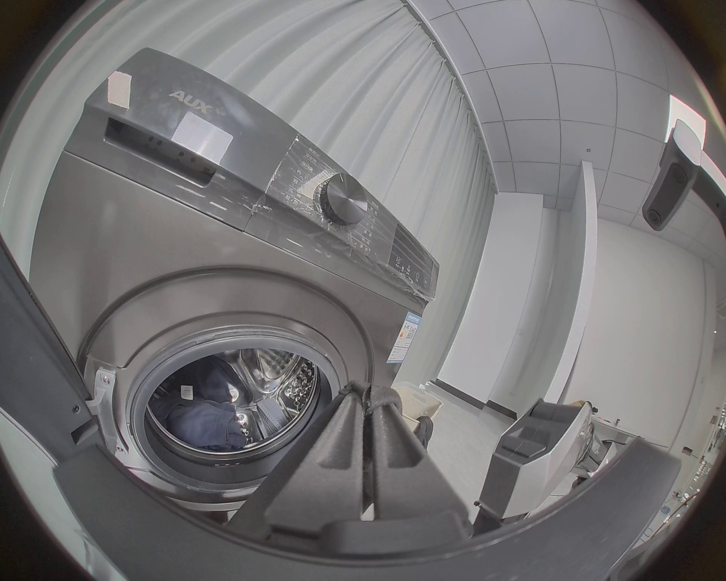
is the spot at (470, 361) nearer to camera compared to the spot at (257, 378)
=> nope
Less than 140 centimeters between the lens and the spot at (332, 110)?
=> yep
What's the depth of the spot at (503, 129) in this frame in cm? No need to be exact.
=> 141
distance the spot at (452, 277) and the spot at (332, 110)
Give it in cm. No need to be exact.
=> 161
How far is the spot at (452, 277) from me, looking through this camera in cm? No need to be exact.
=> 175
